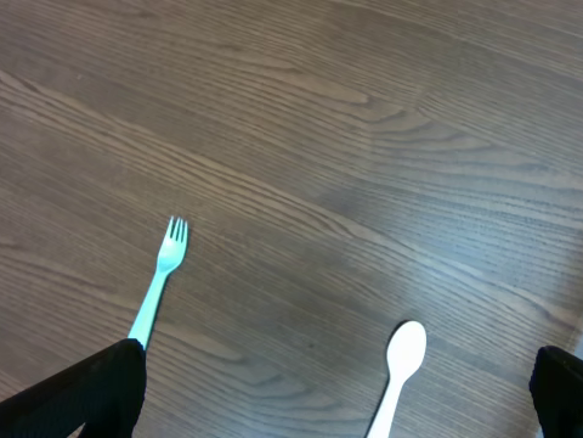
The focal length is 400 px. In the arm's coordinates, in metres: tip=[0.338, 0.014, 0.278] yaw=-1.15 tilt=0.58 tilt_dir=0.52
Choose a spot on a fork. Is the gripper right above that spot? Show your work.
Fork: pixel (175, 241)
Spot straight below the gripper: (359, 291)
Offset right in the picture ~ -0.182 m
Offset up in the picture ~ 0.045 m
Picture right, in the arm's axes = (cos(yaw), sin(yaw)) = (cos(-1.15), sin(-1.15)) = (0.408, -0.913)
Picture up, in the arm's axes = (-sin(yaw), cos(yaw)) = (0.913, 0.408)
Move = offset right * picture right + offset up * picture up = -0.182 * (0.408, -0.913) + 0.045 * (0.913, 0.408) = (-0.033, 0.185) m
New position = tip + move = (0.338, 0.014) + (-0.033, 0.185) = (0.305, 0.199) m
Distance to move = sqrt((-0.033)**2 + 0.185**2) = 0.188 m
Lined up (within 0.02 m)? 0.188 >= 0.02, so no
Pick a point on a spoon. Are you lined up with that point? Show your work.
Spoon: pixel (407, 346)
Spot straight below the gripper: (359, 291)
Offset right in the picture ~ 0.044 m
Offset up in the picture ~ -0.048 m
Picture right, in the arm's axes = (cos(yaw), sin(yaw)) = (cos(-1.15), sin(-1.15)) = (0.408, -0.913)
Picture up, in the arm's axes = (-sin(yaw), cos(yaw)) = (0.913, 0.408)
Move = offset right * picture right + offset up * picture up = 0.044 * (0.408, -0.913) + (-0.048) * (0.913, 0.408) = (-0.026, -0.060) m
New position = tip + move = (0.338, 0.014) + (-0.026, -0.060) = (0.312, -0.046) m
Distance to move = sqrt((-0.026)**2 + (-0.060)**2) = 0.065 m
Lined up (within 0.02 m)? 0.065 >= 0.02, so no
